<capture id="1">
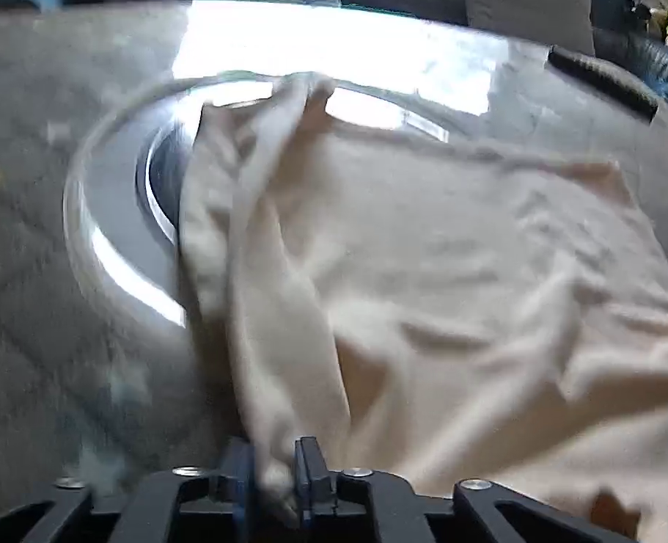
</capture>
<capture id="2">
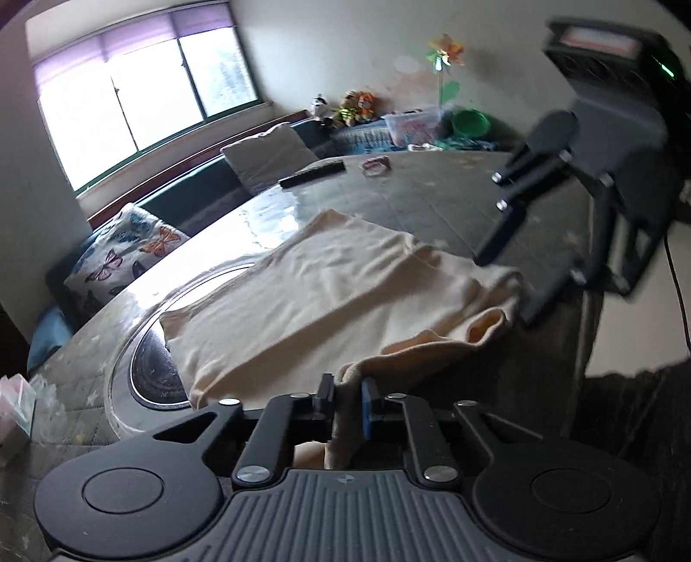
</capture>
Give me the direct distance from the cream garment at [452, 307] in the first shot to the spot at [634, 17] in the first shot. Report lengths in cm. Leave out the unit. 247.4
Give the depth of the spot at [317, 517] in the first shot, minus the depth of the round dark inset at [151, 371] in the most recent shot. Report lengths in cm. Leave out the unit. -19.9
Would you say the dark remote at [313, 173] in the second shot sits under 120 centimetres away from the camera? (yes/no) yes
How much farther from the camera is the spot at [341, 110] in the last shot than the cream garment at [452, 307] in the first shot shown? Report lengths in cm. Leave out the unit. 195.1
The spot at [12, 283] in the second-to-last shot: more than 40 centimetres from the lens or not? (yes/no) no
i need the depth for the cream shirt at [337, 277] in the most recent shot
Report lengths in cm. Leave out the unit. 32.2
